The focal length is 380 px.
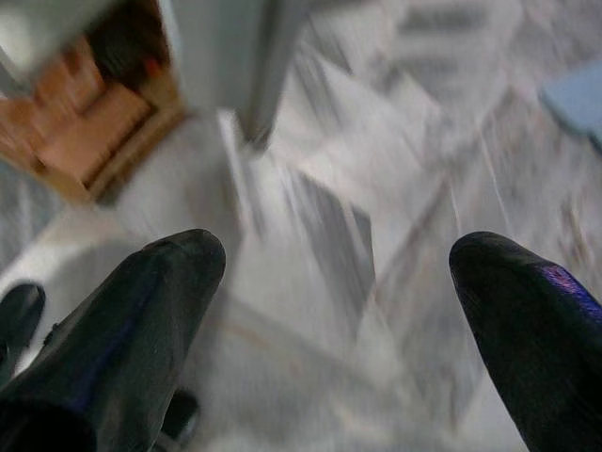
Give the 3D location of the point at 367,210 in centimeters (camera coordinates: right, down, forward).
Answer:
(14.6, -2.9, 86.5)

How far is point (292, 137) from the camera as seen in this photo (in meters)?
0.88

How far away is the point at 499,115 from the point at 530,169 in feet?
0.56

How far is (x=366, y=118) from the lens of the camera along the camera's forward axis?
0.94 meters

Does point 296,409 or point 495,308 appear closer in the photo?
point 495,308

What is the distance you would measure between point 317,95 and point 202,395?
0.69 m

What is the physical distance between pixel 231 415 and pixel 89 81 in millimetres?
640

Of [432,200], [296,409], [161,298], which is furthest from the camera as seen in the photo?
[432,200]

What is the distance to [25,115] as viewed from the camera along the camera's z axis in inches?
23.50

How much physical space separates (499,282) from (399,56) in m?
1.07

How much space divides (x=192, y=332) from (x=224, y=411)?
0.67 meters

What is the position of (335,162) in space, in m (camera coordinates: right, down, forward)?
(0.076, -0.139, 0.881)

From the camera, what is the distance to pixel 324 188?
85.5cm

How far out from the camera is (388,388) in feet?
2.50

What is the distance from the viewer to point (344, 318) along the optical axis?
0.78 m

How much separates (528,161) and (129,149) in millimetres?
976

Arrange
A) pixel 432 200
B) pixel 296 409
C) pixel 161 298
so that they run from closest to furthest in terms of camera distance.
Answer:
pixel 161 298 < pixel 296 409 < pixel 432 200

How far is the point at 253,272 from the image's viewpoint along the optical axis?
76.1 cm

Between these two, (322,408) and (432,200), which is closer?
(322,408)

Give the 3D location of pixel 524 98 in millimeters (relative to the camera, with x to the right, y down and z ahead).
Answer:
(635, -357, 1094)

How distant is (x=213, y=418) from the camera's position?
26.30 inches

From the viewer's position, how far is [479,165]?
0.98m

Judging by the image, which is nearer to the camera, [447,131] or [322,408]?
[322,408]
